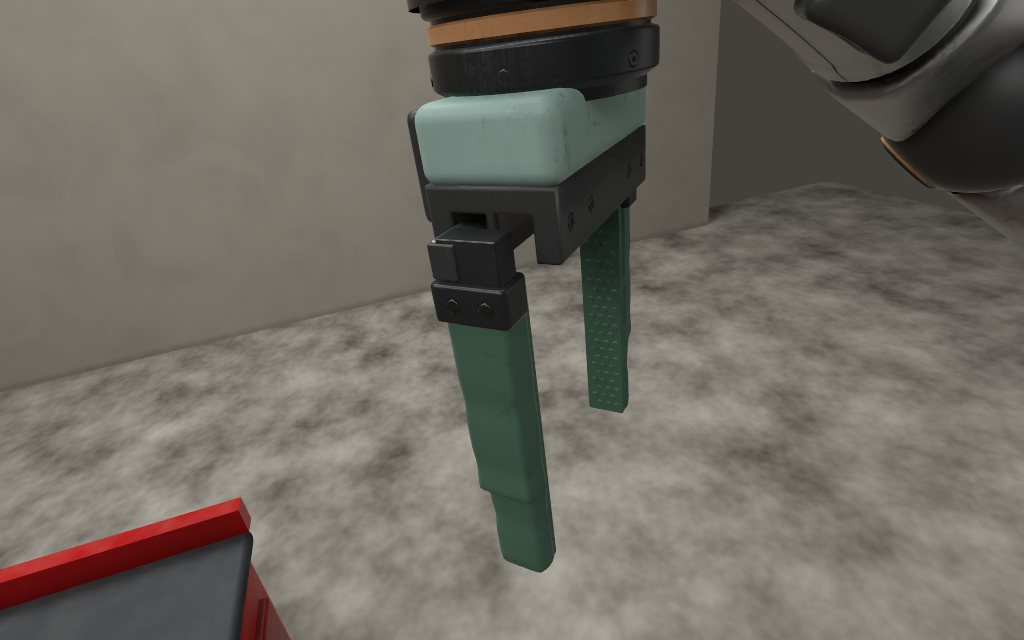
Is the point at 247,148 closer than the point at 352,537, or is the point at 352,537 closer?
the point at 352,537

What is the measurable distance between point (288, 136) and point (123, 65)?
790mm

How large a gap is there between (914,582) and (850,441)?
0.578m

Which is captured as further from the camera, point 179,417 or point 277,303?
point 277,303

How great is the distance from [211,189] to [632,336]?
2463mm

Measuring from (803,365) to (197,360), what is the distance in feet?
10.666

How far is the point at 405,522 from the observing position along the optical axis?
1.863 m

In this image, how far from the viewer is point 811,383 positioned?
2275 millimetres

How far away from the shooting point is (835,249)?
344.7cm

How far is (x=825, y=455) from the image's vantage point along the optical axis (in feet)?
6.263

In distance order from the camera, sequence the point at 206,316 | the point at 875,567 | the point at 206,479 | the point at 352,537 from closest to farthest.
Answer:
the point at 875,567
the point at 352,537
the point at 206,479
the point at 206,316

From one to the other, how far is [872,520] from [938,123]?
5.995ft

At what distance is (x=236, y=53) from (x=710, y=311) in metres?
2.859

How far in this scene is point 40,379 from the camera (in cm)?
310.1

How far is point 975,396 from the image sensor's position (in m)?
2.087

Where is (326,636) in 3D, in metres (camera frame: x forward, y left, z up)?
(1.527, 0.534, -0.911)

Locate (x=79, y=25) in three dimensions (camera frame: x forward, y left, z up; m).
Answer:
(2.514, 2.051, 1.396)

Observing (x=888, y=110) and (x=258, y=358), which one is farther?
(x=258, y=358)

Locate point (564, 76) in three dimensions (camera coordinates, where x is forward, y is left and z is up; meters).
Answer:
(0.124, -0.012, 0.057)

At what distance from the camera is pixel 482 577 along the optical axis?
1.636 metres

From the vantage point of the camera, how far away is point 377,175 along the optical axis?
3.213 m

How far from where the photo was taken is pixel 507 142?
0.402 ft

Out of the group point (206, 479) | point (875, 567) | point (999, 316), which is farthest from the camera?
point (999, 316)
